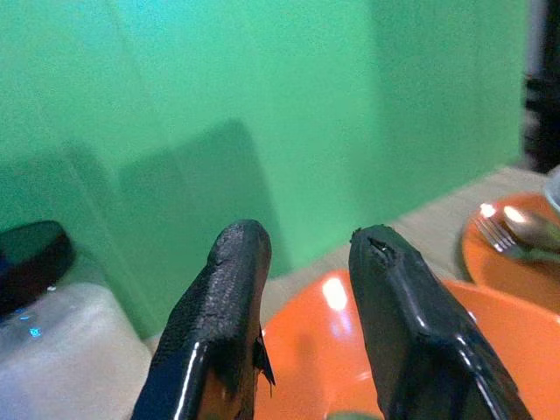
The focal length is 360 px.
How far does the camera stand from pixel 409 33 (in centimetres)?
35.9

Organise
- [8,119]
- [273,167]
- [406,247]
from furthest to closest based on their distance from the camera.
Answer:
[273,167] > [8,119] > [406,247]

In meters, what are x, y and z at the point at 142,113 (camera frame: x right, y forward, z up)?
(-0.117, 0.295, 0.081)

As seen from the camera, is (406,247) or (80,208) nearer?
(406,247)

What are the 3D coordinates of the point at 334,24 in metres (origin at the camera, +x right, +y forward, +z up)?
(0.049, 0.327, 0.173)

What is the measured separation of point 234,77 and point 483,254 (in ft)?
0.922

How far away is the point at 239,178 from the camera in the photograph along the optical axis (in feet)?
1.140

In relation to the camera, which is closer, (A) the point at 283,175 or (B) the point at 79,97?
(B) the point at 79,97

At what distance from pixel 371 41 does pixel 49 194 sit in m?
0.323

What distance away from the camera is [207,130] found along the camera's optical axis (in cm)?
32.0

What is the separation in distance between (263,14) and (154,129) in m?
0.136

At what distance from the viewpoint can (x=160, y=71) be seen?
0.289m

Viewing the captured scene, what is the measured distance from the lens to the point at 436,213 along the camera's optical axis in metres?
0.436

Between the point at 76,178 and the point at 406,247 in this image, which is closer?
the point at 406,247

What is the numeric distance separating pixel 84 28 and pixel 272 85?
15.4 centimetres

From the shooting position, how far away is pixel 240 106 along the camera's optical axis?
0.322 m

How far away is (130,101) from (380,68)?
24.1cm

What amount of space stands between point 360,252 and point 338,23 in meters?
0.307

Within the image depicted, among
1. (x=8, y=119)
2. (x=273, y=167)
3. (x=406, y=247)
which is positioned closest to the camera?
(x=406, y=247)

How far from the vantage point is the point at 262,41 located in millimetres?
309

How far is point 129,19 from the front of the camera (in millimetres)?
269

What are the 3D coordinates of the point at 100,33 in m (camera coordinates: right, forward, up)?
(-0.137, 0.266, 0.133)

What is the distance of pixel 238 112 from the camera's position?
32.4 cm
